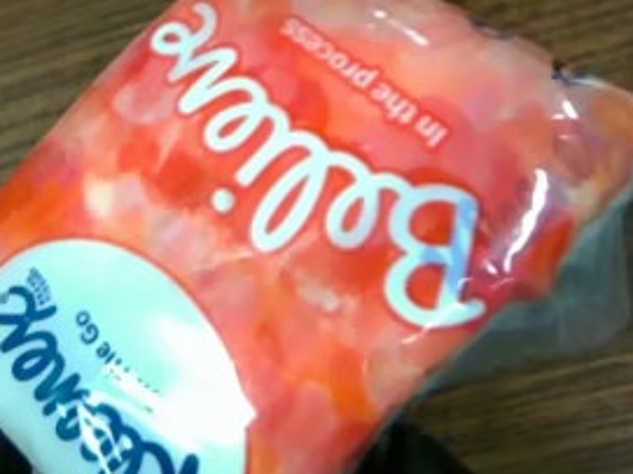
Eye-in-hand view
Operator: Tell me how much more distant the spot at column 447, row 388 is than the spot at column 400, row 372. Answer in inches.
Robot: 1.5 inches.
Operator: Tell me how far into the scene the spot at column 267, row 335 sits, measured from the camera. Answer in inches.
Robot: 2.7 inches.
Operator: Guess how far the spot at column 24, row 237 is from the lens. Answer in inches.
Robot: 2.9 inches.
Operator: Measure how far the spot at column 400, row 372 and the spot at column 407, row 279 are from each other. Answer in inches.
Robot: 0.3 inches.
